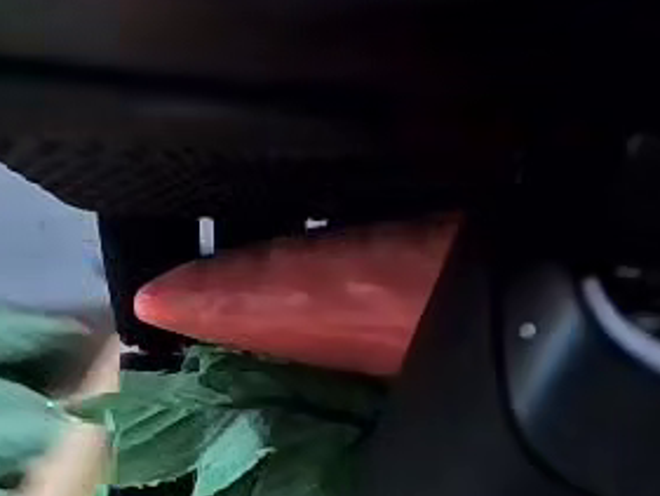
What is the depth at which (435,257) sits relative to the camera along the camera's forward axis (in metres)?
0.084

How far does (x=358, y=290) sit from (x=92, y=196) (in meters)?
0.033

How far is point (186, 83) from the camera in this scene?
0.055 m

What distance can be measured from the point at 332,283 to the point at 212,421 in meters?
0.032

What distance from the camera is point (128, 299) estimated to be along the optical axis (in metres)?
0.116

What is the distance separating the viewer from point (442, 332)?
61mm

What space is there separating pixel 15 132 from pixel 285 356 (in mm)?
46

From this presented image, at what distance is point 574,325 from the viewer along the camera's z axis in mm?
50

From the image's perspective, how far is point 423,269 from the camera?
0.085 meters

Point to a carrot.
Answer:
(294, 297)

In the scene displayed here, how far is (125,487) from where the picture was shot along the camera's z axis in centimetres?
11.3

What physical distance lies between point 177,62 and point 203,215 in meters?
0.035

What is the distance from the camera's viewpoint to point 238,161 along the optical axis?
68mm

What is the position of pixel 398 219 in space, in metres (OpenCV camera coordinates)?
(0.008, -0.003, 0.087)

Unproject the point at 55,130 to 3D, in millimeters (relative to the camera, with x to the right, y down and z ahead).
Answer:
(-22, -9, 60)
